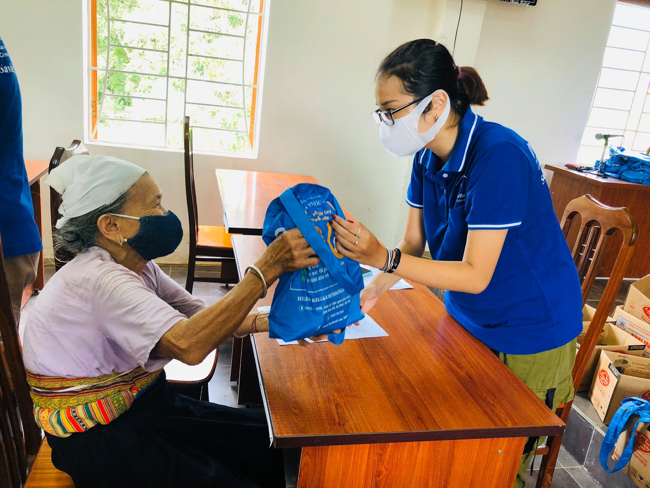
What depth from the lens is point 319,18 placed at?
367cm

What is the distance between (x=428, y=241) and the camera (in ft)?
5.03

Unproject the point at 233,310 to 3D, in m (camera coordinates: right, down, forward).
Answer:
(-0.20, 0.14, 1.08)

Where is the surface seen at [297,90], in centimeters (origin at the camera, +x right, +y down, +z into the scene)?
(-21, -117, 381)

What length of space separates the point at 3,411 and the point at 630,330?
2.78 metres

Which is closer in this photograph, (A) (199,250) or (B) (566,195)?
(A) (199,250)

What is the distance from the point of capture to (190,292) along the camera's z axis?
3.07 metres

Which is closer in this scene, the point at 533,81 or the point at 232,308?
the point at 232,308

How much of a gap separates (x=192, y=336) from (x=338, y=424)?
1.16 ft

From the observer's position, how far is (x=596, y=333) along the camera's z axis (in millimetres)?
1709

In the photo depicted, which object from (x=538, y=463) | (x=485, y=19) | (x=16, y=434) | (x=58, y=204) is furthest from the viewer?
(x=485, y=19)

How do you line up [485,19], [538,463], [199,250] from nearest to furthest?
[538,463], [199,250], [485,19]

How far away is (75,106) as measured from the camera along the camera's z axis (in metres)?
3.47

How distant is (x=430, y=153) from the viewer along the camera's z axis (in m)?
1.46

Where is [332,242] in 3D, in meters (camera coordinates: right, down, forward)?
(0.02, 0.00, 1.12)

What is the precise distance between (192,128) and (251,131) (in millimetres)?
528

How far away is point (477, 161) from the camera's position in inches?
48.1

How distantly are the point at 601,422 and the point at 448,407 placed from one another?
5.09 feet

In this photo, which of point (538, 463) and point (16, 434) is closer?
point (16, 434)

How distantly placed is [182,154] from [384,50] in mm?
1739

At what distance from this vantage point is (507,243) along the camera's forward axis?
4.15ft

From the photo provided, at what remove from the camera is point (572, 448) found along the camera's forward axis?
7.36 feet

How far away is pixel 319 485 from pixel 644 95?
533 cm
